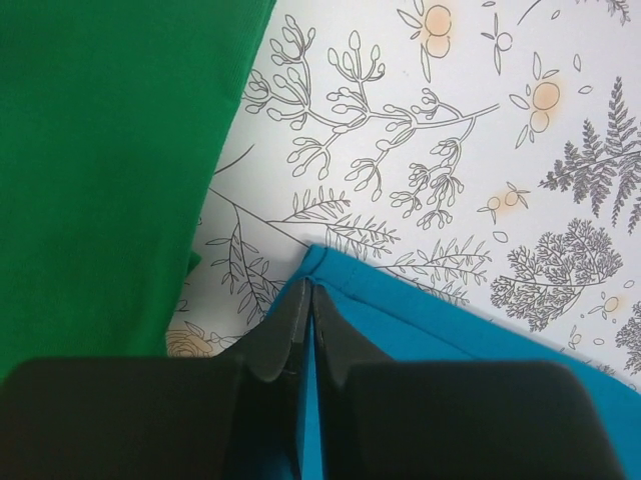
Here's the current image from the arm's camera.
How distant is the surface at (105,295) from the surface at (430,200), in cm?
12.6

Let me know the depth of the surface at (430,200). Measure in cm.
16.2

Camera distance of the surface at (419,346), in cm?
18.0

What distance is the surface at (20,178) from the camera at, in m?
0.109

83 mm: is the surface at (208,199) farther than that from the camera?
Yes.

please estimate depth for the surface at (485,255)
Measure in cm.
17.7

